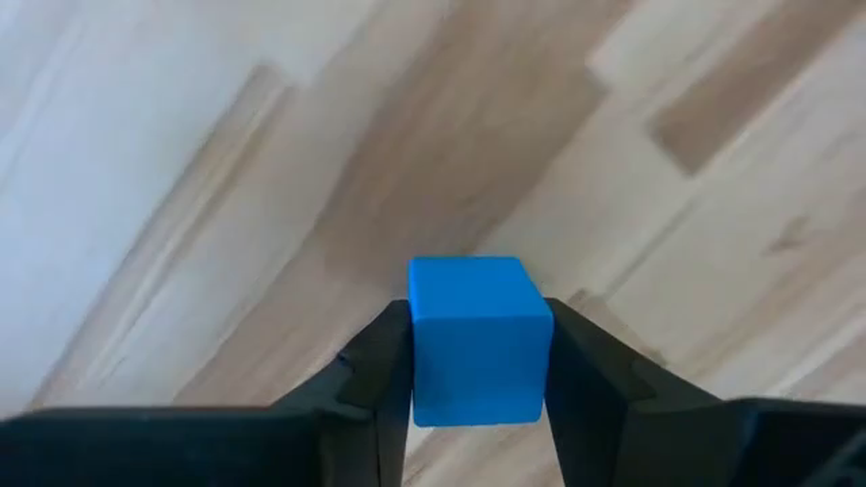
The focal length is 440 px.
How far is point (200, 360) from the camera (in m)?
0.123
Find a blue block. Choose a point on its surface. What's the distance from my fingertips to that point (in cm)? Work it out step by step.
Where the fingertips would meet: at (476, 324), depth ≈ 11.0 cm
Blue block: at (482, 317), depth ≈ 9.2 cm
Ahead = object depth − fingertip depth = 9.2 − 11.0 = -1.8 cm
Right of the fingertips ≈ 0.0 cm
Down from the fingertips ≈ -0.4 cm
Distance = √(ahead² + right² + down²) = √((-1.8)² + 0.0² + (-0.4)²) = 1.8 cm
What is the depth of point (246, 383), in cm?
12.7
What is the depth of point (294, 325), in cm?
12.2
